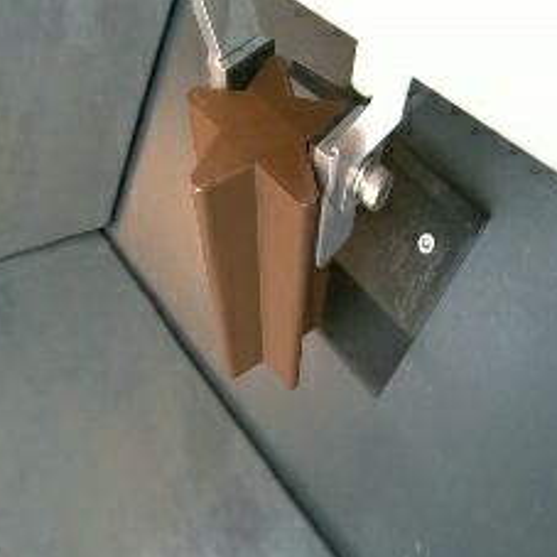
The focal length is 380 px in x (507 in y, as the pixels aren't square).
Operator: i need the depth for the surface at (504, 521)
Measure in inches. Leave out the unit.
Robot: 10.0
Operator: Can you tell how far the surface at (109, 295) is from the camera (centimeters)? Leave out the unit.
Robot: 39.2
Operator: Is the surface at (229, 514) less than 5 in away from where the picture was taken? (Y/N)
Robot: N
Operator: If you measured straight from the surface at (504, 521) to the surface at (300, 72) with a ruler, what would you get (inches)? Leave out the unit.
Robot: 9.8
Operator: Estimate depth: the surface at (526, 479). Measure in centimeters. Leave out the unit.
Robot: 24.4
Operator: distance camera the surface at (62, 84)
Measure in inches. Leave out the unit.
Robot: 13.6
